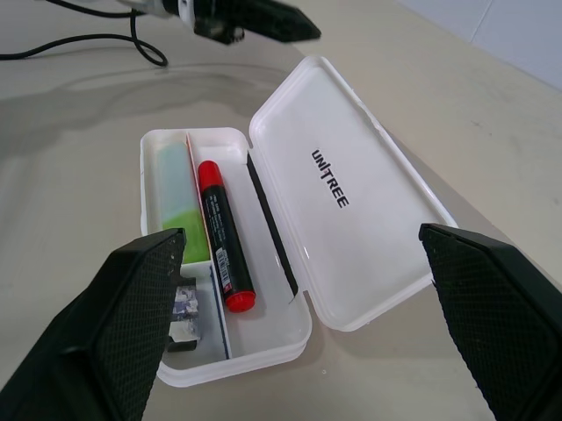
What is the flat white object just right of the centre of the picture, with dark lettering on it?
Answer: It is the open lid of a white plastic case.
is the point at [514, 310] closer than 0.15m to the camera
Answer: Yes.
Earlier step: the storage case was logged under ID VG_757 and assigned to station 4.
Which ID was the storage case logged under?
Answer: VG_757
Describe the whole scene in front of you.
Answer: An open white plastic case lies on a pale beige surface, with a red and black marker and a few other small items inside it. Two dark gripper fingers reach in from the bottom corners. Part of a dark device and a black cable can be seen near the top.
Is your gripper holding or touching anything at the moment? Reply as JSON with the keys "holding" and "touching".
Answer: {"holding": null, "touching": null}
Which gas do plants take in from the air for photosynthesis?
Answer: Carbon dioxide
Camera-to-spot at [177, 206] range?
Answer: 0.247m.
